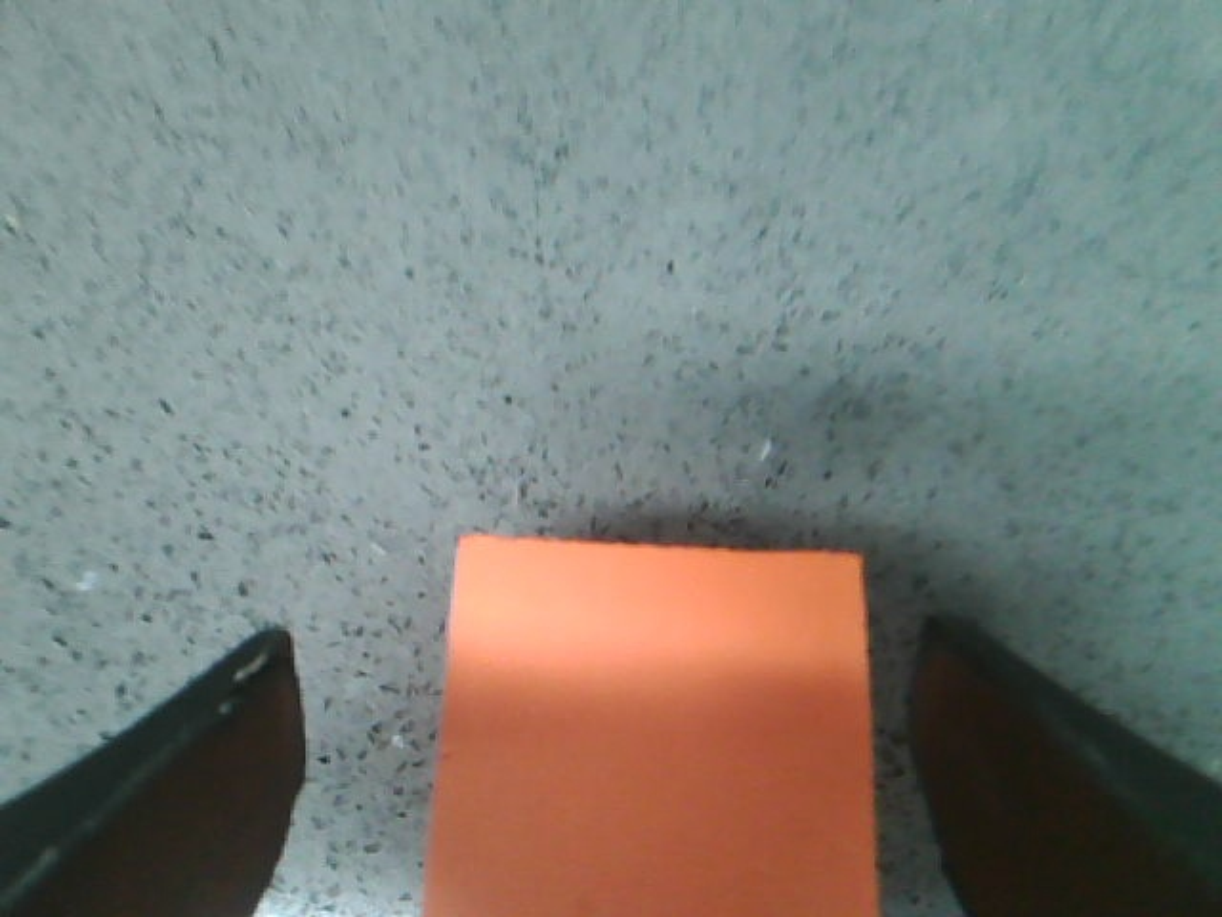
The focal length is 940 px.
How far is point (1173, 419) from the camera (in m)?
0.22
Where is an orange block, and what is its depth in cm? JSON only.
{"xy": [655, 726], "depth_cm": 13.2}
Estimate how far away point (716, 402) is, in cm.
21.2
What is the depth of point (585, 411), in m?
0.21
